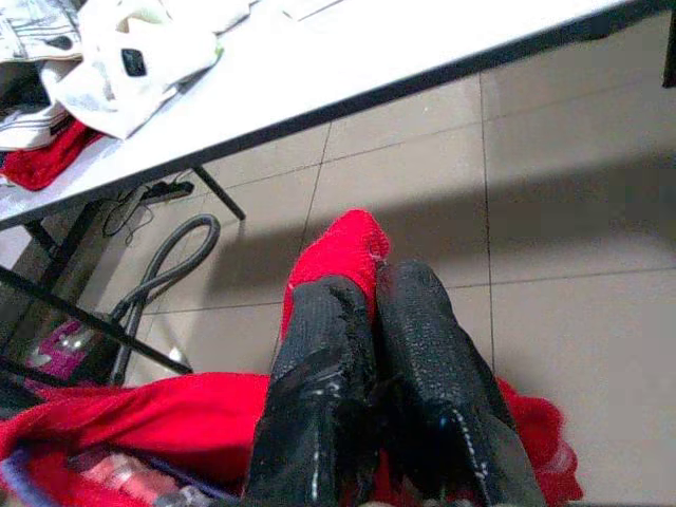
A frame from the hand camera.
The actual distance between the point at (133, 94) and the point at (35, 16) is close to 15.8cm.
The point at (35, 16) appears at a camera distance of 50.5cm.
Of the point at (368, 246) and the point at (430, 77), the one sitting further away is the point at (430, 77).
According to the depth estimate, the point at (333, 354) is 6.0cm from the camera.
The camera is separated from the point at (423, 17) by 34.3cm.
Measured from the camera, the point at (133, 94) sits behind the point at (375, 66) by 15.2cm.
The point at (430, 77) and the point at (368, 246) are 24.1cm apart.
